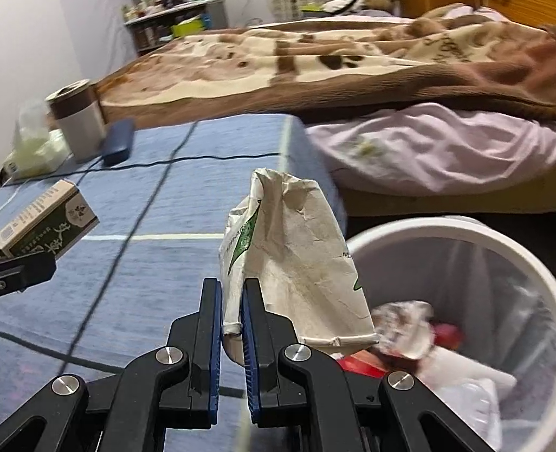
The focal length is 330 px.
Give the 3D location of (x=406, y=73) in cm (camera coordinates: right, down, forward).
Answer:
(27.3, -30.2, 59.8)

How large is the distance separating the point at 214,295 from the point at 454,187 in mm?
594

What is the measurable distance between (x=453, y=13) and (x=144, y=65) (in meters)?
1.499

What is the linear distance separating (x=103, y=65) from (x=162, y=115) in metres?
1.710

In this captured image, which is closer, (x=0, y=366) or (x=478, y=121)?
(x=0, y=366)

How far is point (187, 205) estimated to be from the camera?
377mm

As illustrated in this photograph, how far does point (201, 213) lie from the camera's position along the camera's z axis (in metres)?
0.361

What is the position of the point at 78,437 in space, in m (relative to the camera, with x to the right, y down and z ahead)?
(-0.039, 0.046, 0.050)

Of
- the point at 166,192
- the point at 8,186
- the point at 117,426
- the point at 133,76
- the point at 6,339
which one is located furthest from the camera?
the point at 133,76

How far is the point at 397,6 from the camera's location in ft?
6.856

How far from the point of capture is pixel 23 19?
1136 mm

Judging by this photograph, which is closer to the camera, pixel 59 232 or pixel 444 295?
pixel 59 232

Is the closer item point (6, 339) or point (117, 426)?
point (117, 426)

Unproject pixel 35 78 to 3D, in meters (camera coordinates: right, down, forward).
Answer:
(-1.288, -0.802, 1.323)

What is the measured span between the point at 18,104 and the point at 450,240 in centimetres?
185.9

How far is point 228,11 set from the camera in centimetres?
236.7

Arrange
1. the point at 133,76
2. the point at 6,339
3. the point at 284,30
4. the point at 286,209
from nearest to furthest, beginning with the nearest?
the point at 286,209 → the point at 6,339 → the point at 133,76 → the point at 284,30

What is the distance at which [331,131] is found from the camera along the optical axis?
61.1cm

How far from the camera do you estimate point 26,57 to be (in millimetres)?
1230

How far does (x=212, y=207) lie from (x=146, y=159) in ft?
0.620

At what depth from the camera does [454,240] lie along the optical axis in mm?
290

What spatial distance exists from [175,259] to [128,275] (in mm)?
51

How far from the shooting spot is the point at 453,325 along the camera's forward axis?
1.044ft
